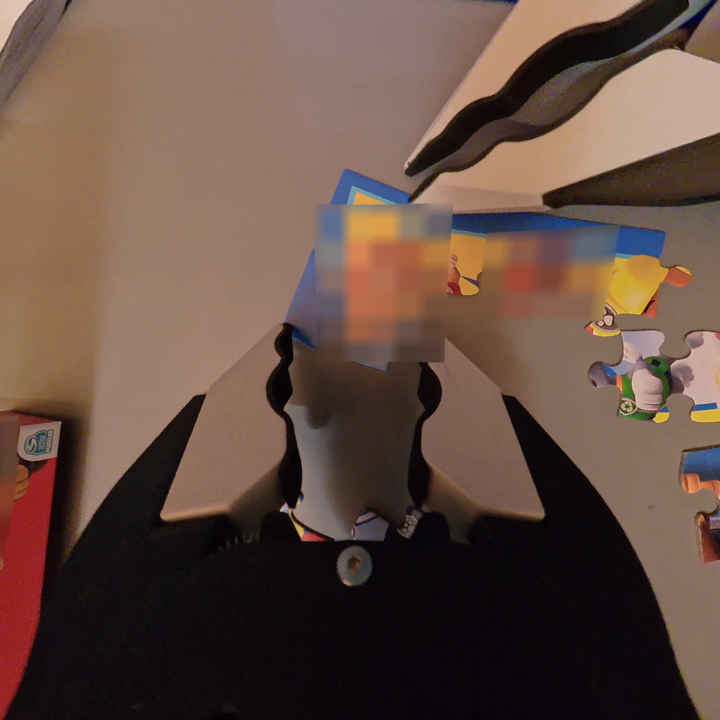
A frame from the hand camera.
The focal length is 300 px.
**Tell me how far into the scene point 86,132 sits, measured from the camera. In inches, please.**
Roughly 6.0in from the viewpoint.

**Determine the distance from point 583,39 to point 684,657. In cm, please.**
~27.5cm

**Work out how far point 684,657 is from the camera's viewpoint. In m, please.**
The camera is 0.155m from point 684,657.

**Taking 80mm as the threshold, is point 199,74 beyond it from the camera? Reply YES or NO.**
YES.

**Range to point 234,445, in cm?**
Maybe 7.6cm.

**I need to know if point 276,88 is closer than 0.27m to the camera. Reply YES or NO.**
YES.

